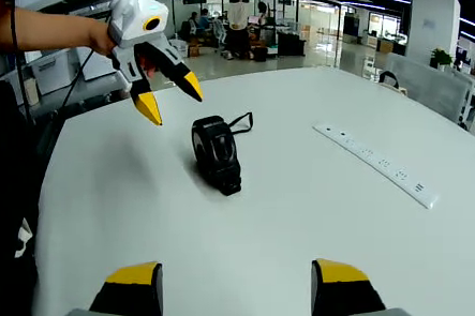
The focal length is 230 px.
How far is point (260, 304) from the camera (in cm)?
18.2
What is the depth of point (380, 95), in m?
0.69
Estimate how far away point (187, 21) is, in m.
5.19
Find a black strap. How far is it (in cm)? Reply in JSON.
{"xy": [250, 114], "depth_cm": 45.4}
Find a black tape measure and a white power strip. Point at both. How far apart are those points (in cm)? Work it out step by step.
Black tape measure: at (214, 146), depth ≈ 29.1 cm
White power strip: at (412, 185), depth ≈ 30.6 cm
Gap in the image plane ≈ 33.7 cm
Depth gap = 30.6 - 29.1 = 1.5 cm
Distance = √(gap in the image plane² + depth gap²) = √(33.7² + 1.5²) = 33.7 cm
